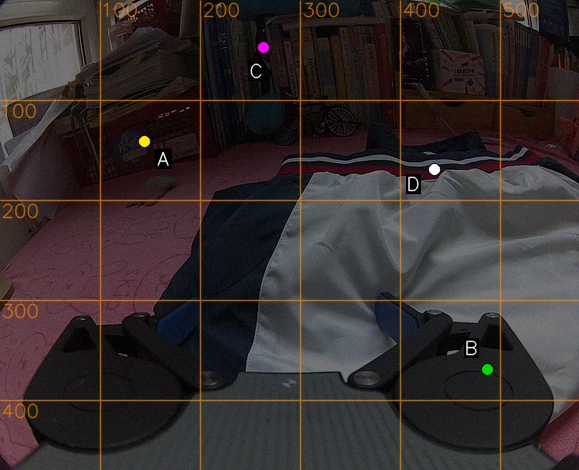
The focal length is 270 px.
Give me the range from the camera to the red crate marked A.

0.471 m.

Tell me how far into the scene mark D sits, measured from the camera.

0.222 m.

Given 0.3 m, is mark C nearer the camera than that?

No.

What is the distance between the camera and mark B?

0.052 m.

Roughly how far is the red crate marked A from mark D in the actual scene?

0.511 m.

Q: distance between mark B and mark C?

0.541 m.

